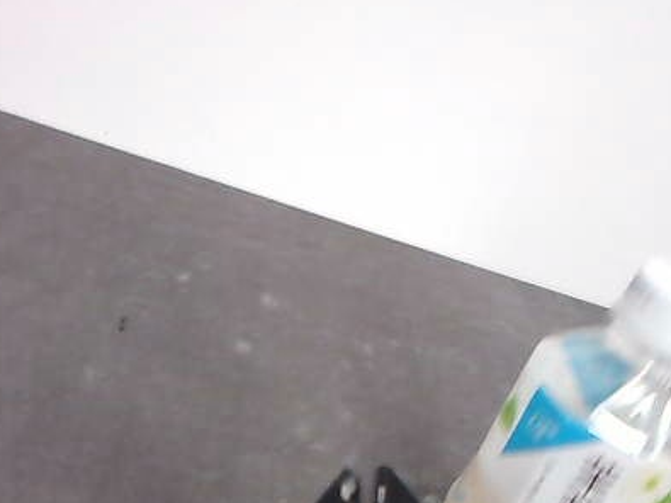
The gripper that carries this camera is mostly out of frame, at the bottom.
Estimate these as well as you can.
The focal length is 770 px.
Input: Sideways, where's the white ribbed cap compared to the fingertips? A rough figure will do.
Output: It's 9 cm right.
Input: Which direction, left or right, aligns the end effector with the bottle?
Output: right
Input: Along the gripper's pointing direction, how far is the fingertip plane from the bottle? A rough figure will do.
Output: I'd say 9 cm.
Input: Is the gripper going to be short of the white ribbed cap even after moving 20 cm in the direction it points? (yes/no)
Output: No.
